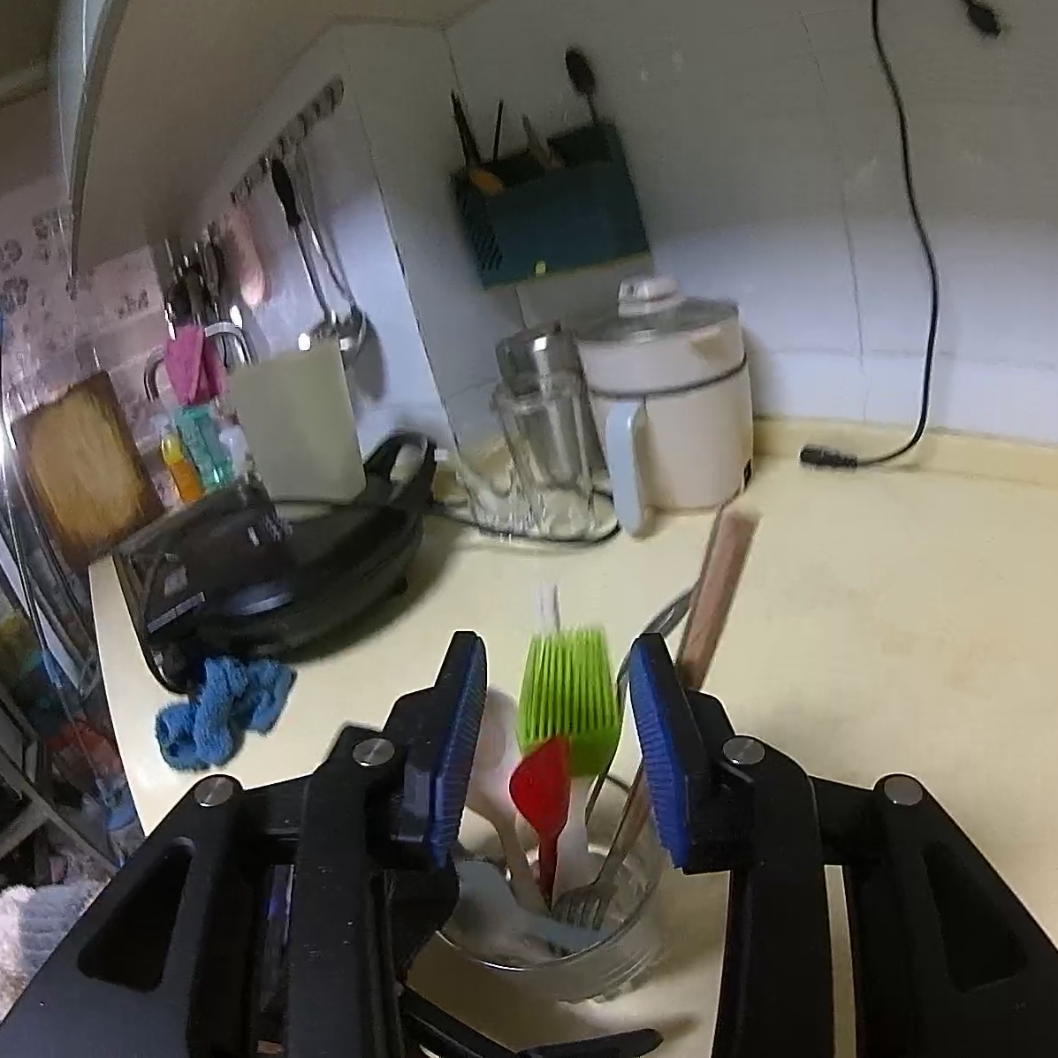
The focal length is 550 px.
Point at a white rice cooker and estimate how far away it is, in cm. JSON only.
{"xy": [666, 365], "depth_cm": 45.2}
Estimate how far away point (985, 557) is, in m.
0.342
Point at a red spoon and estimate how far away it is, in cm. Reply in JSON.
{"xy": [543, 776], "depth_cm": 14.5}
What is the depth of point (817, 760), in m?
0.255
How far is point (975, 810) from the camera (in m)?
0.185
